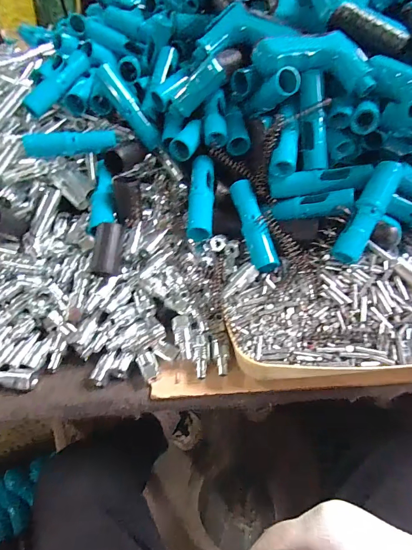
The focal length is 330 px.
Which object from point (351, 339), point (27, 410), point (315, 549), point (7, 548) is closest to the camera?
point (315, 549)

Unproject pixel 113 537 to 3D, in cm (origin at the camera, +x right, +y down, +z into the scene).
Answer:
(-12.2, 34.5, 43.1)

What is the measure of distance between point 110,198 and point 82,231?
0.223ft

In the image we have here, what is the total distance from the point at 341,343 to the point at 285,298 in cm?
7.5

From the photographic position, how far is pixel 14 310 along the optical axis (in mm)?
452

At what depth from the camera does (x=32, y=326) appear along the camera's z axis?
0.438 meters

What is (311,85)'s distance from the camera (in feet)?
1.394

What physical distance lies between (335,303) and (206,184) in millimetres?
220

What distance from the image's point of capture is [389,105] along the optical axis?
1.313 ft

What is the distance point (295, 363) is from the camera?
0.337 m

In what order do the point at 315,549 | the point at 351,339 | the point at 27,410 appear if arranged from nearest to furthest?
1. the point at 315,549
2. the point at 351,339
3. the point at 27,410

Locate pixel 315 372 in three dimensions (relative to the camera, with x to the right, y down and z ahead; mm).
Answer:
(114, 102, 344)

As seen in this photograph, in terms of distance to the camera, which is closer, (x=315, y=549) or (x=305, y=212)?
(x=315, y=549)

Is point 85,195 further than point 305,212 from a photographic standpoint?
Yes

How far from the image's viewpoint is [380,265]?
14.86 inches

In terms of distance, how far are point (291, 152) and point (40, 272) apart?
365 millimetres

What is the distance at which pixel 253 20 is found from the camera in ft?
1.440

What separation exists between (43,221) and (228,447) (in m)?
0.748

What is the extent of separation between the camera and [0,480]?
704mm

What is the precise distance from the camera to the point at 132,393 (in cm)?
38.3

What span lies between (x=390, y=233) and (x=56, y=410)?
445mm

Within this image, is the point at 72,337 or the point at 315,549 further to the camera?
the point at 72,337

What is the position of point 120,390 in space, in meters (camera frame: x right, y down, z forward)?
(-0.099, 0.134, 0.384)
